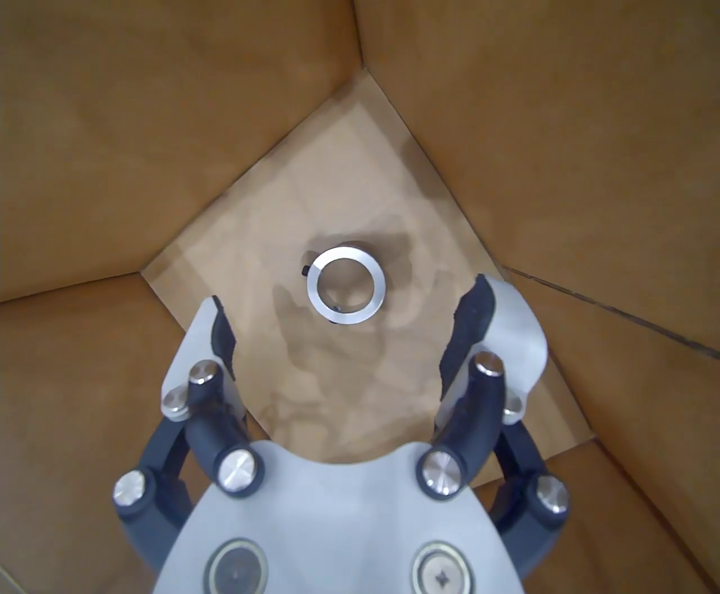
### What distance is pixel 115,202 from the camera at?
Somewhere near 0.122 m.

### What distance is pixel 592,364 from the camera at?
Somewhere near 0.112 m.

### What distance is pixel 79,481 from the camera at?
Somewhere near 0.113 m.

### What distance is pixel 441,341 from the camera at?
Somewhere near 0.176 m.

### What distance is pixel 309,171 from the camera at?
Somewhere near 0.164 m.

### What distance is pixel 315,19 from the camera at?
Somewhere near 0.096 m.

